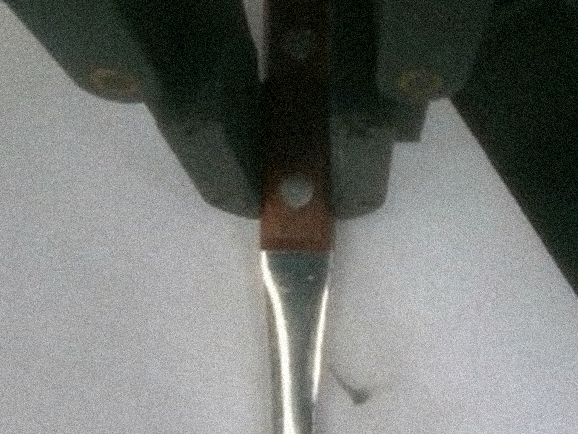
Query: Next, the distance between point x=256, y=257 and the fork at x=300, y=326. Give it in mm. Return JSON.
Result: {"result_mm": 15}
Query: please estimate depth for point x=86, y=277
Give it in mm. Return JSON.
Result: {"result_mm": 113}
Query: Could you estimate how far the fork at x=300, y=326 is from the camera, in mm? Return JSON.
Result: {"result_mm": 94}
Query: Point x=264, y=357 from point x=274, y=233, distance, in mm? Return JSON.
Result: {"result_mm": 28}
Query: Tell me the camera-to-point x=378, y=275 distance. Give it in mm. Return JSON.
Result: {"result_mm": 107}
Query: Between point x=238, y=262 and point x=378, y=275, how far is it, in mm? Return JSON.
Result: {"result_mm": 27}
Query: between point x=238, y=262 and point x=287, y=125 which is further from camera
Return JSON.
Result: {"result": "point x=238, y=262"}
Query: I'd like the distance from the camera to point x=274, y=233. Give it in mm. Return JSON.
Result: {"result_mm": 88}
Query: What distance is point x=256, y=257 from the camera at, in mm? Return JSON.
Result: {"result_mm": 99}
